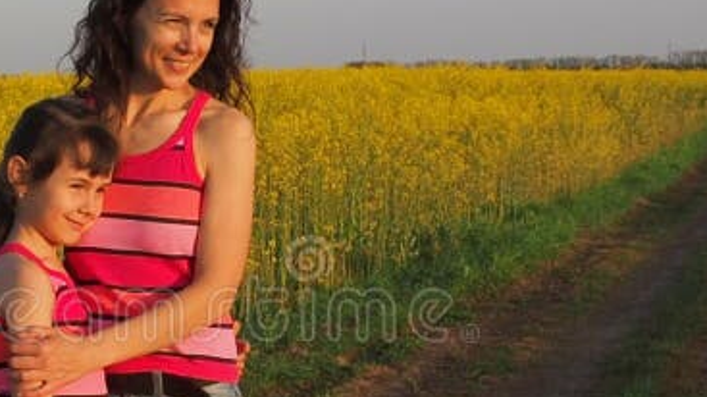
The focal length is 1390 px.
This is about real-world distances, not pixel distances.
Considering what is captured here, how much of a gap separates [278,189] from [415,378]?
12.2ft

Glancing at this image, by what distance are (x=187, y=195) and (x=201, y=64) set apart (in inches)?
15.0

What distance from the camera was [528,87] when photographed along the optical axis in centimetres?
3073

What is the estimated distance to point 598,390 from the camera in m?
8.51

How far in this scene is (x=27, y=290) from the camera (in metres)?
2.63

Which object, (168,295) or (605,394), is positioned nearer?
(168,295)

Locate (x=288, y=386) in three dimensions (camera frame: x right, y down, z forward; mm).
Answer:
(-402, 1163, 8612)

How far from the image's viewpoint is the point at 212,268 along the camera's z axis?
276cm

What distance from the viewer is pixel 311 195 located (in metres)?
12.8

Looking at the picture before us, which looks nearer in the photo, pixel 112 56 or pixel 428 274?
pixel 112 56

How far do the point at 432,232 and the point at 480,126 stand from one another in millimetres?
3686

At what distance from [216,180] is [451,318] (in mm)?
8325

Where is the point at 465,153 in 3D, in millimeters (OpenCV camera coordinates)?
(1283, -519, 16534)

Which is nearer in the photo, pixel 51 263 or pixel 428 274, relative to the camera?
pixel 51 263

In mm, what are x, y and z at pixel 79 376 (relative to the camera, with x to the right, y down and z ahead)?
(-526, 343, 2639)

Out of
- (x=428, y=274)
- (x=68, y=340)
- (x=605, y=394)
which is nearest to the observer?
(x=68, y=340)

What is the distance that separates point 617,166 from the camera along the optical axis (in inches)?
939

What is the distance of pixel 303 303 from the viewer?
1096 centimetres

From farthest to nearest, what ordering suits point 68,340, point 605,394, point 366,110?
1. point 366,110
2. point 605,394
3. point 68,340

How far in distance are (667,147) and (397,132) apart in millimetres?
15525

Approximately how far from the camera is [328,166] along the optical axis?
42.5 feet

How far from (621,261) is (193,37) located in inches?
458

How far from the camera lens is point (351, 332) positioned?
1016cm
